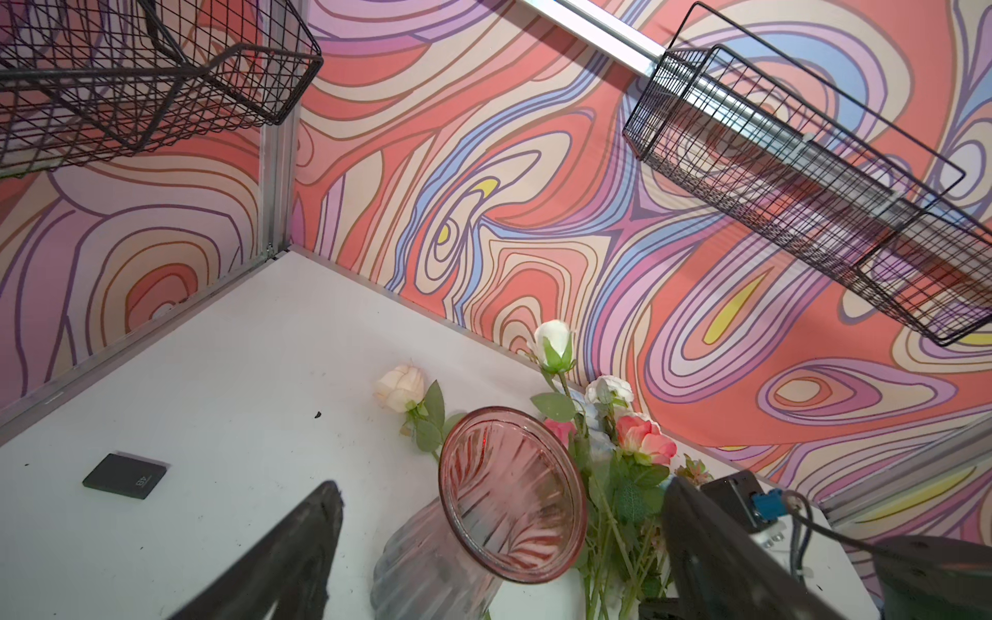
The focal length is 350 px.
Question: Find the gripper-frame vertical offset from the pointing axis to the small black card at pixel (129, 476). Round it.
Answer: 17 centimetres down.

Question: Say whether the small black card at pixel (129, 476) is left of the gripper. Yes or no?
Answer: Yes.

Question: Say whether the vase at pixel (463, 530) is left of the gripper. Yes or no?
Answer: Yes.

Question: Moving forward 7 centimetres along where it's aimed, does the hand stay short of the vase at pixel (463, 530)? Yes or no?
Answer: No.

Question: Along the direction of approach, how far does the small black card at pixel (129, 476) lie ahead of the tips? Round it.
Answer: 15 centimetres.

